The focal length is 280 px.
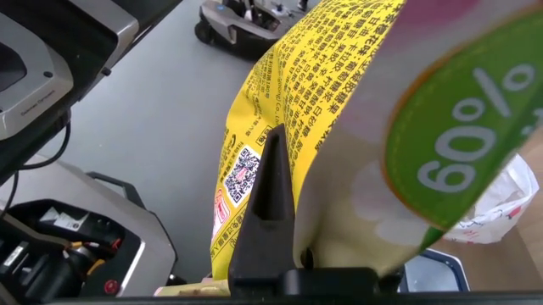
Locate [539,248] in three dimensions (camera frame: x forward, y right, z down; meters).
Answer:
(0.524, 0.514, 0.184)

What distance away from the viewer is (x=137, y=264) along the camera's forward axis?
691mm

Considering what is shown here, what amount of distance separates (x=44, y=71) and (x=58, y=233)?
24.09 inches

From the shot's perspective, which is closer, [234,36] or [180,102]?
[180,102]

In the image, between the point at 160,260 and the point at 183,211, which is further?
the point at 183,211

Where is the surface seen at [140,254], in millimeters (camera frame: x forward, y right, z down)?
(707, -334, 263)

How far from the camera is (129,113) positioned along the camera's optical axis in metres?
1.28

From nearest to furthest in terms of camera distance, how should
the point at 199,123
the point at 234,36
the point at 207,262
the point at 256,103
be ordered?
the point at 256,103 < the point at 207,262 < the point at 199,123 < the point at 234,36

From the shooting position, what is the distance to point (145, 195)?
1.09 metres

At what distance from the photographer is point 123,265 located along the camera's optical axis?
0.69 metres

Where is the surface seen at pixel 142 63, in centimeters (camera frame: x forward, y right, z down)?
(150.5, -69.8, -49.2)

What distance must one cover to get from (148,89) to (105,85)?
189 millimetres

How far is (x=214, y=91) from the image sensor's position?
5.282 feet

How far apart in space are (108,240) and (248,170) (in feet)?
2.50

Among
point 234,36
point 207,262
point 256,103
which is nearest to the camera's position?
point 256,103

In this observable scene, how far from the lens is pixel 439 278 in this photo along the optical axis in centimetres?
33.3

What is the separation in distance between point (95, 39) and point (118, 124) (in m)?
1.01

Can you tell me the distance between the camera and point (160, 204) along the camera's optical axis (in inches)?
43.13

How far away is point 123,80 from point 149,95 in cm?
14.6

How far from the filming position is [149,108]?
4.413ft

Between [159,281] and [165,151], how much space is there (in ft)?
2.20

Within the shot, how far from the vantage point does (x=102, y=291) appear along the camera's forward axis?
2.125 ft
